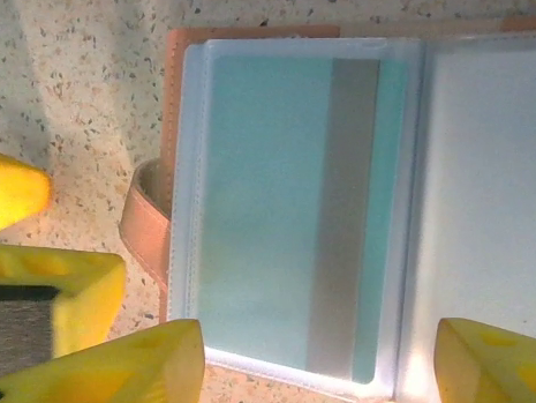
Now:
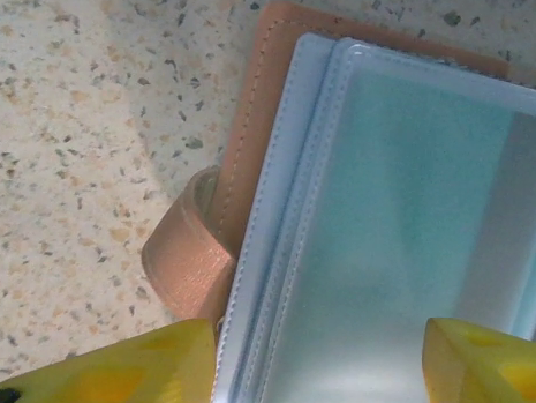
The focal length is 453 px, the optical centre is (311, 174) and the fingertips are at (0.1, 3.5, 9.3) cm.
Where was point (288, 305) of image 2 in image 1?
[200, 240]
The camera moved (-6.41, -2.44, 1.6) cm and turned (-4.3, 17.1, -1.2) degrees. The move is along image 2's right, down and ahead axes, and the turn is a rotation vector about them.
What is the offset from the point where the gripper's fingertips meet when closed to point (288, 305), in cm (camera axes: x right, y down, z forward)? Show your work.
In image 1: (200, 240)
Lens distortion: small
Corrected for the turn = (200, 240) rotated by (4.3, -17.1, 1.2) degrees = (41, 208)
Disparity in x = 41 - 288 = -247 px
Pixels from centre = 41 - 311 = -270 px
Depth = (focal length × move right - pixels from centre × move ahead) / disparity = (453 × (-6.41) - (-270) × 1.6) / (-247) = (-2903.73 - (-432)) / (-247) = -2471.73 / (-247) = 10.0 cm
Right of the camera = (x - centre x) × depth / focal length = (288 - 311) × 10.0 / 453 = -0.5 cm
Down from the camera = (y - centre y) × depth / focal length = (305 - 174) × 10.0 / 453 = 2.9 cm
From the fingertips = (right, down, depth) - fingertips = (-0.5, 2.9, 10.0) - (0.1, 3.5, 9.3) = (-0.6, -0.6, 0.7) cm
Between the fingers? maybe
